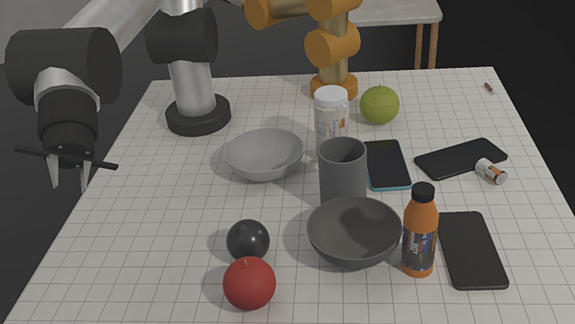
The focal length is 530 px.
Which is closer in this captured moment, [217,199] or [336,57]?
[217,199]

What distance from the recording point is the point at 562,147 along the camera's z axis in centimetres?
210.0

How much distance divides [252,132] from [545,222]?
21.21 inches

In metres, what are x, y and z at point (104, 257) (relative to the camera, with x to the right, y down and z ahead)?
(-0.292, 0.152, 0.850)

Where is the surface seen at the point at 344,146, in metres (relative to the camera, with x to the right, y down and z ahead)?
(0.094, -0.026, 0.882)

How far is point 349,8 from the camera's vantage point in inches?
42.91

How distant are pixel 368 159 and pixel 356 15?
133.7 centimetres

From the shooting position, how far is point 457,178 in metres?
0.942

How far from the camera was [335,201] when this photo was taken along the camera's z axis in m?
0.843

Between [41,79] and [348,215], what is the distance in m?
0.487

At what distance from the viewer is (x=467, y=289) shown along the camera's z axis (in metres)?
0.734

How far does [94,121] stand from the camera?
2.290ft

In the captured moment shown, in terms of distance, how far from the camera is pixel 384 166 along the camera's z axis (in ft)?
3.199

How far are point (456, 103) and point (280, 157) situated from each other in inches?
16.38

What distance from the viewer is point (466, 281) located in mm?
741

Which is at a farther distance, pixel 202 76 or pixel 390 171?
pixel 202 76

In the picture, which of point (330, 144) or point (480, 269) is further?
point (330, 144)
